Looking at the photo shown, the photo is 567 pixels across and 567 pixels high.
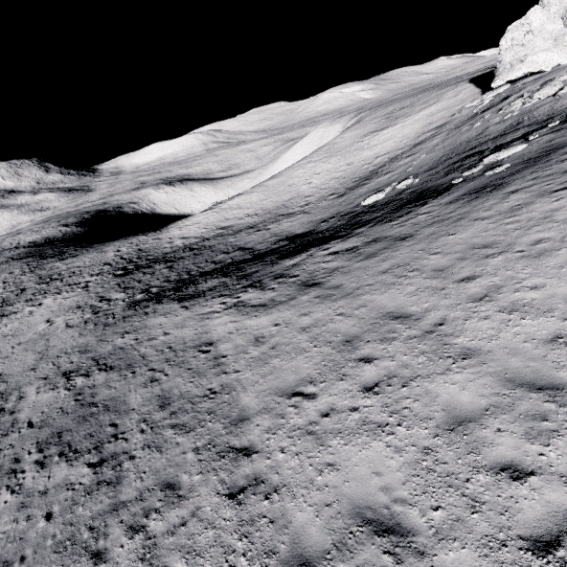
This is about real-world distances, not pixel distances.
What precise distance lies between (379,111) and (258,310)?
6469cm

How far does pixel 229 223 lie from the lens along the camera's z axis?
44.3 meters

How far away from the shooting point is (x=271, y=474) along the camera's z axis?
7.37 m

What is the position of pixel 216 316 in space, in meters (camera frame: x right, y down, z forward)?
(-3.66, 1.82, 16.95)

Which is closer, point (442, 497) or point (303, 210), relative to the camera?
point (442, 497)

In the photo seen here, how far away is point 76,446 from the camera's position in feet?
37.5

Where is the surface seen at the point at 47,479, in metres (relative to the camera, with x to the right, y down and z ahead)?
(-7.98, 6.62, 10.48)

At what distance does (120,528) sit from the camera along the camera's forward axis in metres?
7.89

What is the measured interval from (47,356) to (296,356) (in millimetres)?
19290

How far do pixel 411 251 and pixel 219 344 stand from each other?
9.34 m

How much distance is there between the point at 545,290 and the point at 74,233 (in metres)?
95.9

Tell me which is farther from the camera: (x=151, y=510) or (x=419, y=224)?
(x=419, y=224)

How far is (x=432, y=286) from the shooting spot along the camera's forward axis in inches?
404

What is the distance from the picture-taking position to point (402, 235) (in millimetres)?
14776

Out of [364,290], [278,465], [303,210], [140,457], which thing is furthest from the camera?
[303,210]

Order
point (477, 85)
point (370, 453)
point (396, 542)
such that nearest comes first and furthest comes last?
1. point (396, 542)
2. point (370, 453)
3. point (477, 85)

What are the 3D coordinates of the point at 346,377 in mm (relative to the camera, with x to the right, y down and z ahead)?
(1806, 2711, 8777)

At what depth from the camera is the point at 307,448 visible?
7.49m

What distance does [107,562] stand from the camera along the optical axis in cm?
725

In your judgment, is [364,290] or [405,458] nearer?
[405,458]

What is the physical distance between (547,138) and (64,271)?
53574 millimetres

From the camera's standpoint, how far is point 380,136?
46.5 meters

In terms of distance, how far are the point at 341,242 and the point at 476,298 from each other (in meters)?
10.1
